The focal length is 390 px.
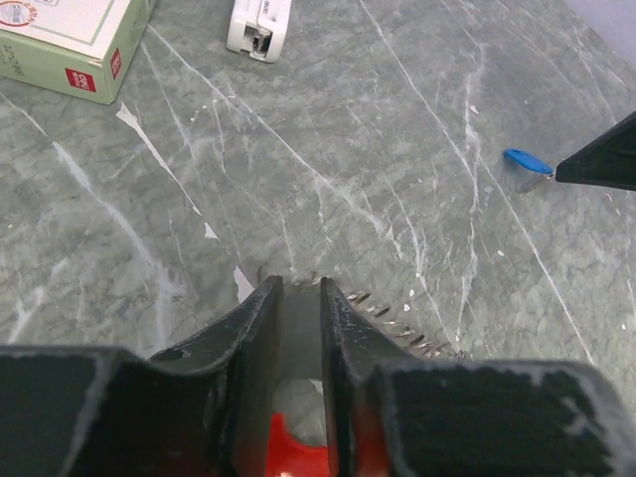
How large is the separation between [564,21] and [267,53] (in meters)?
0.454

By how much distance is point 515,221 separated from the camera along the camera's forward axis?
288 millimetres

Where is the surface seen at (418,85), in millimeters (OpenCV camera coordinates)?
(85, -130, 323)

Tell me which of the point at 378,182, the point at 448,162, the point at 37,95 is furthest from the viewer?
the point at 448,162

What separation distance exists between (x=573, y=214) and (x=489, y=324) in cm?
15.1

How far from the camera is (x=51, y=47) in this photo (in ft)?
0.599

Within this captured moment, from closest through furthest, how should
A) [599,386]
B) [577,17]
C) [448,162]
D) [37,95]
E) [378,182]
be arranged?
[599,386]
[37,95]
[378,182]
[448,162]
[577,17]

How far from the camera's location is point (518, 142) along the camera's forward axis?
336 millimetres

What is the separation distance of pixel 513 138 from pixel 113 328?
33.4cm

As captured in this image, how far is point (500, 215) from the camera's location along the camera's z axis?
0.285 metres

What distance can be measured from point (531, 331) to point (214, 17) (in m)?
0.305

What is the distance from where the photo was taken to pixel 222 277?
0.194 meters

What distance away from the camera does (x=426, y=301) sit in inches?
9.01

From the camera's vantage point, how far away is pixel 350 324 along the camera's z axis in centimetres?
9.8

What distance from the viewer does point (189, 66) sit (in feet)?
0.816

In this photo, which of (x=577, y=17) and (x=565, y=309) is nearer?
(x=565, y=309)

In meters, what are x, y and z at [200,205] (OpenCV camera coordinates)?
(-0.062, -0.019, 0.208)

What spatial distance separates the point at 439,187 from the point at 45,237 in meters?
0.237

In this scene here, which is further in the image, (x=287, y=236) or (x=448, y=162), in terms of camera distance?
(x=448, y=162)

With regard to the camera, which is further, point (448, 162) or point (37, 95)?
point (448, 162)

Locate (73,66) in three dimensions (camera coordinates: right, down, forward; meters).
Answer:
(-0.121, -0.087, 0.190)

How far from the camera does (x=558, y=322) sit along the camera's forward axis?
25.7 centimetres

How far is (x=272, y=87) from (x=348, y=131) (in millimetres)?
60
